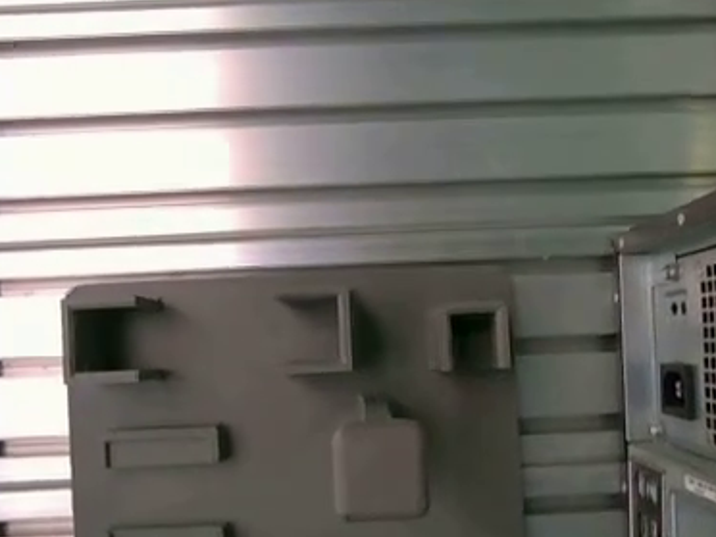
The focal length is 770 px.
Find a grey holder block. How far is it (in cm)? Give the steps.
Pixel: (470, 333)
Edge pixels: (430, 337), (509, 337)
Size in the image = 509 - 430 = 79 px
Actual size: about 3.5 cm
Depth = focal length * actual size / size in the image = 770 * 3.5 / 79 = 34.1 cm
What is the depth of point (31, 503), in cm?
37.5
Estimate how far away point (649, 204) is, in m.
0.380
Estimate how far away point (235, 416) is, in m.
0.368
